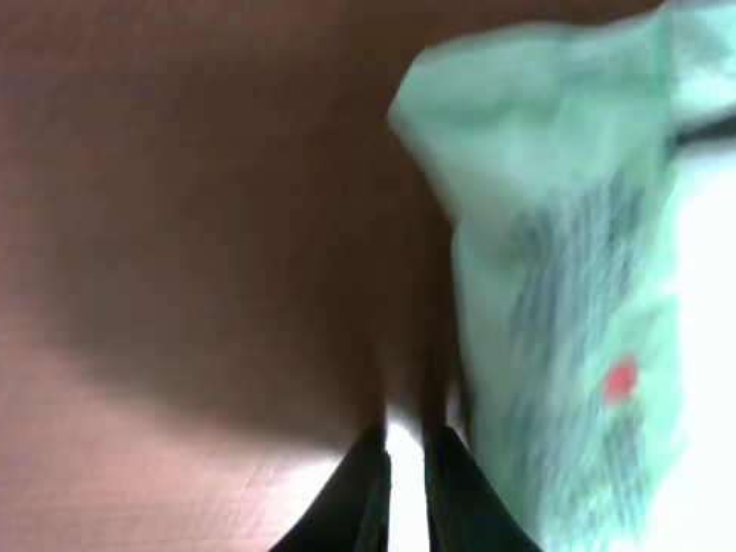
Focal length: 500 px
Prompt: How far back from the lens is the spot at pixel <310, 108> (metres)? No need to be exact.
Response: ~0.08 metres.

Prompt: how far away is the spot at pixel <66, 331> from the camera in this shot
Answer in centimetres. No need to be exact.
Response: ~9 centimetres.

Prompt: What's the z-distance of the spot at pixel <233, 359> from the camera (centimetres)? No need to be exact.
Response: ~9 centimetres.

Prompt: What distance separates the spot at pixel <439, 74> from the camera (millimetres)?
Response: ~75 millimetres.

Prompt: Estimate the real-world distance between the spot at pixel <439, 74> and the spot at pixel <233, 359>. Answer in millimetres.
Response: ~60 millimetres.

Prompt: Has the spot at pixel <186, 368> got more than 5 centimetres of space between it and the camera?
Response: Yes.

